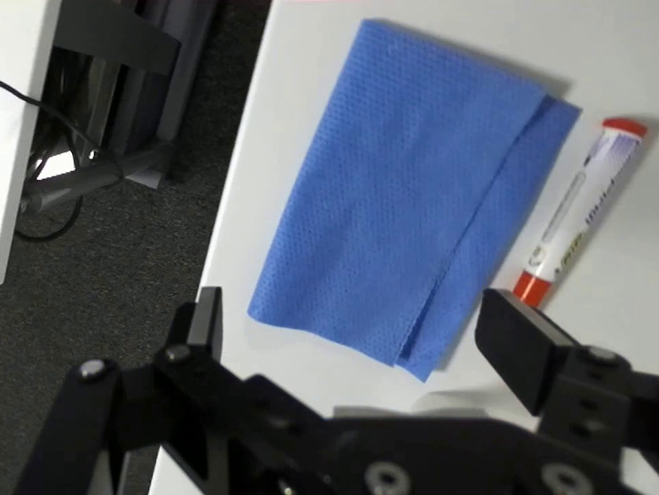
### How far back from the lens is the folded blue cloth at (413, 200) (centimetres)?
Approx. 30.6 cm.

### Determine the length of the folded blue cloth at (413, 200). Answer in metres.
Approx. 0.191 m.

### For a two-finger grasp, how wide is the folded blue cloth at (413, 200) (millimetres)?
Approx. 135 mm.

